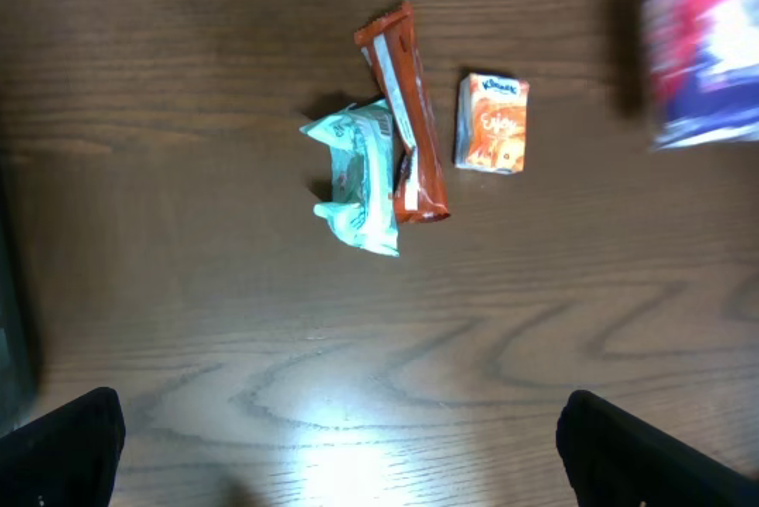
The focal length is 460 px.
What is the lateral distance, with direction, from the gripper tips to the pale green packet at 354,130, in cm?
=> right 1.2 cm
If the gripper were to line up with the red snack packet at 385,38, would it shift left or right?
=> right
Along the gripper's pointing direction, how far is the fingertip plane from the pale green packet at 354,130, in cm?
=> 26.9 cm
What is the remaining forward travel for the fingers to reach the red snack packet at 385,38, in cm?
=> 33.2 cm
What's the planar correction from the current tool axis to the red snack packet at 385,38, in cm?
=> right 3.7 cm / up 6.6 cm
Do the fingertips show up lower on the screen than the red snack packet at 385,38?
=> yes
